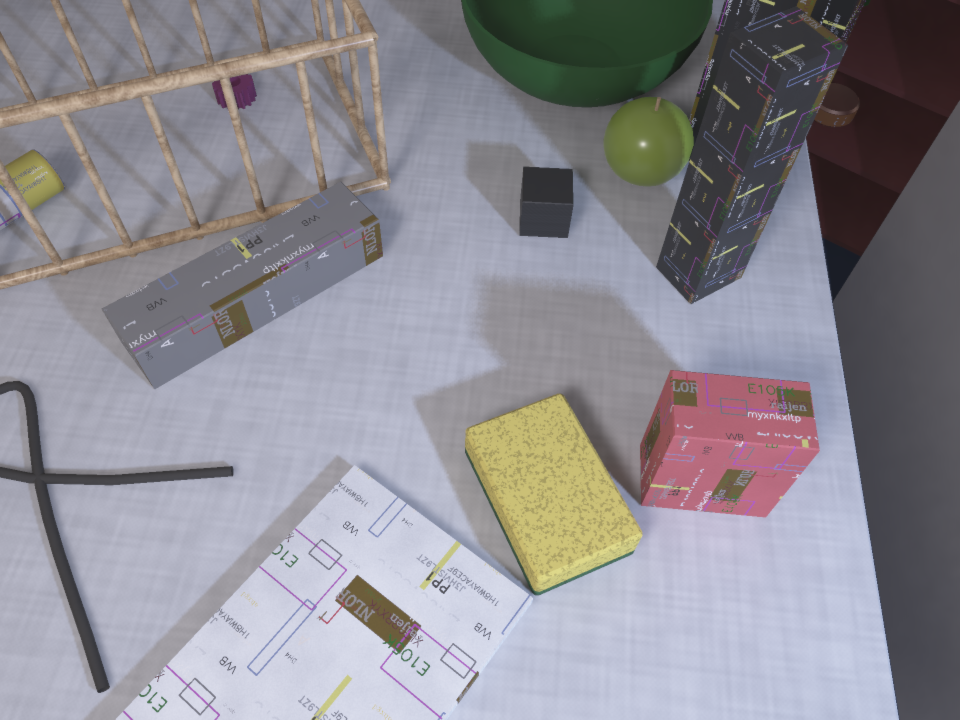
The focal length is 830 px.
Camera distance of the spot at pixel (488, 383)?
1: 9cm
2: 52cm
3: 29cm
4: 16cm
2
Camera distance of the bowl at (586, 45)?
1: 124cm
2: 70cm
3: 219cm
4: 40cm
2
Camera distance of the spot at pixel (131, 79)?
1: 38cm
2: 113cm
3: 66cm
3
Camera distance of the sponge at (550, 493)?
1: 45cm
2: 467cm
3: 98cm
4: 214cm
1
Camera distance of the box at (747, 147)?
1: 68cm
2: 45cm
2
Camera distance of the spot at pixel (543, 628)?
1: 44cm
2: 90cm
1
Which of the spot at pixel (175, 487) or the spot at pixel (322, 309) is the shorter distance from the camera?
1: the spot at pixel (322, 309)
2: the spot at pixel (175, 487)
2
